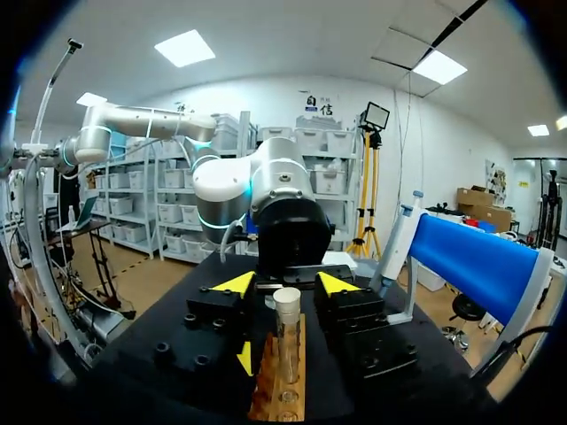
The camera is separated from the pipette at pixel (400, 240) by 24 cm.
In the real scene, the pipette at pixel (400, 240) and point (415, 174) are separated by 266 cm, point to point.
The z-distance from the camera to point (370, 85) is 210 cm.
